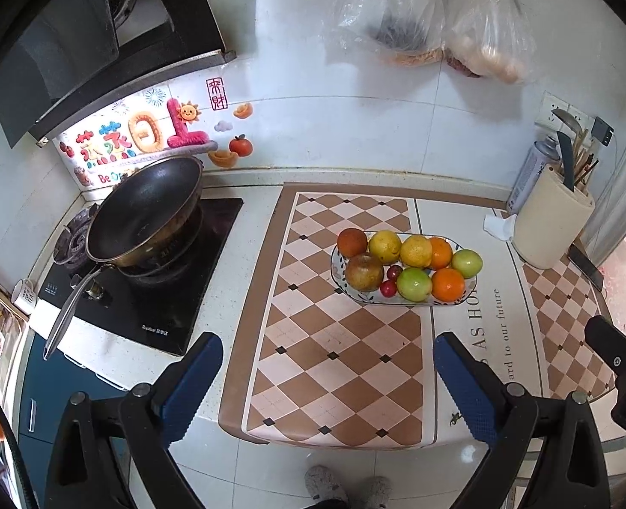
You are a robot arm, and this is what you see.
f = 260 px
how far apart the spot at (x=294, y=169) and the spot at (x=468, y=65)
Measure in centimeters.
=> Somewhere around 46.4 cm.
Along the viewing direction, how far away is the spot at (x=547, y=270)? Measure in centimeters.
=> 43.4 cm, roughly.
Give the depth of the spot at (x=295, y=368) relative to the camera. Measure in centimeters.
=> About 38.2 cm from the camera.
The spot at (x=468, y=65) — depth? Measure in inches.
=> Maybe 12.1 in.
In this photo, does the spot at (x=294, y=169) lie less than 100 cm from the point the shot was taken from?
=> yes
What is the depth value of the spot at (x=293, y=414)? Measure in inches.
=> It's roughly 13.2 in from the lens.
